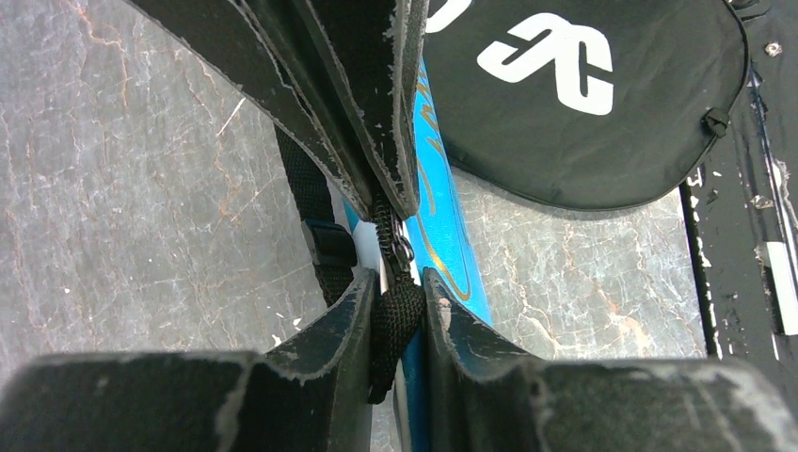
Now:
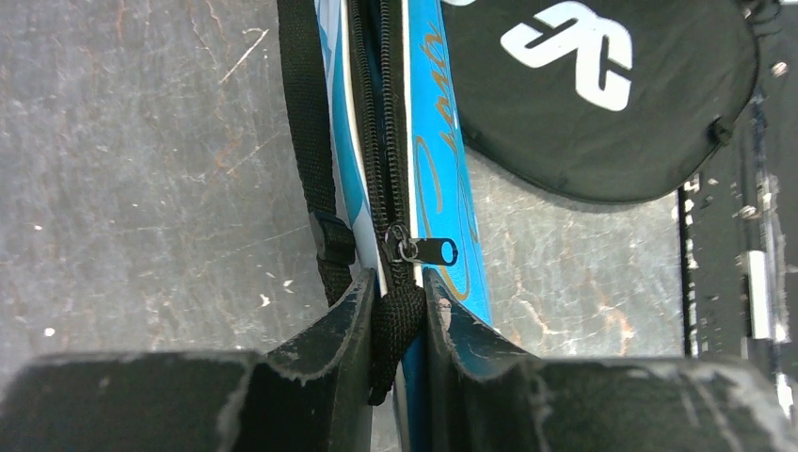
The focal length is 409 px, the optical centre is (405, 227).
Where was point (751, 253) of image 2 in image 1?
[769, 244]
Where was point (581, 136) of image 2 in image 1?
[568, 145]
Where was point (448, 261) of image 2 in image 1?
moved
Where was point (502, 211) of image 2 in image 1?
[500, 229]
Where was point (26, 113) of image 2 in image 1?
[50, 186]
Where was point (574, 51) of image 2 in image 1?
[552, 61]
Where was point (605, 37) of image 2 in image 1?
[581, 43]
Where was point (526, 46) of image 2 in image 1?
[503, 63]
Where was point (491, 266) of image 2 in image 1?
[494, 285]
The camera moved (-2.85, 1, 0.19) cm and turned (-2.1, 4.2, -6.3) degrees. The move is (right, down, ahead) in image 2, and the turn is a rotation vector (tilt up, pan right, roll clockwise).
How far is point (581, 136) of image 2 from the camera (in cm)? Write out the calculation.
Same point in image 1: (568, 145)
Lens distortion: small
Without the rotation = (568, 145) rotated by (2.1, -4.2, 6.3) degrees = (544, 148)
Disparity in x = 544 − 581 = -37 px
Pixels from centre = 544 − 405 = 139 px
Depth = (focal length × move right − pixels from centre × move ahead) ÷ disparity = (409 × (-2.85) − 139 × 0.19) ÷ (-37) = (-1165.65 − 26.41) ÷ (-37) = -1192.06 ÷ (-37) = 32.2 cm
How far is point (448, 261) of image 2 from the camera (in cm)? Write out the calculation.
Same point in image 1: it moved, so can't triangulate
Depth by eye ≈ 12.6 cm
